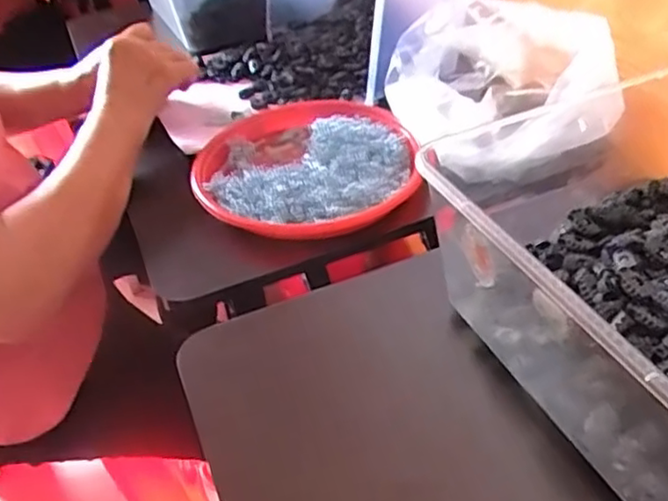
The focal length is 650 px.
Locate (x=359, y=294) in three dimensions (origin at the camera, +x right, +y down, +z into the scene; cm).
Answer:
(2.2, 3.7, 55.8)

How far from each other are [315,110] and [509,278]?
375mm

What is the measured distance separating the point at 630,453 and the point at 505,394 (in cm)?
15.3

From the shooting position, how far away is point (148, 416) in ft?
2.385

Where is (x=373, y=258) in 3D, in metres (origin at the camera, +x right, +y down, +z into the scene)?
(0.039, 0.008, 0.640)

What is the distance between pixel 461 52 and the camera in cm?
78.2

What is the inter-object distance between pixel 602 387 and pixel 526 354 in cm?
5.9

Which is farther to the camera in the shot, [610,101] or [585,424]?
[610,101]

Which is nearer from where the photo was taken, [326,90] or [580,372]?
[580,372]

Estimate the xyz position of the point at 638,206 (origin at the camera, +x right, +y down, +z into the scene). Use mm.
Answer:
(256, -37, 542)

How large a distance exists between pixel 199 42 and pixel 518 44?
0.550m

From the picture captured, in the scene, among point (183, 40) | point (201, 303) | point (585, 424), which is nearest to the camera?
point (585, 424)

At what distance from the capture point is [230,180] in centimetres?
67.2

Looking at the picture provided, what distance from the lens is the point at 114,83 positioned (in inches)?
30.69

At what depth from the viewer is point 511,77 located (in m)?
0.730

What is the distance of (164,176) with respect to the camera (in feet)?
2.387

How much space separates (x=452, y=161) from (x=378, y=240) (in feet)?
0.339

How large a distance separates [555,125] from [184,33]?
0.668 m

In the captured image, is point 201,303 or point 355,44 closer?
point 201,303

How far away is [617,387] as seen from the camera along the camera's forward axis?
388 mm

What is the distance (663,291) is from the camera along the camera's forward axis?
16.12 inches

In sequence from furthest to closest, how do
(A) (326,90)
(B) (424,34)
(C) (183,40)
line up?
1. (C) (183,40)
2. (A) (326,90)
3. (B) (424,34)

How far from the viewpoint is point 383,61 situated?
0.797 meters
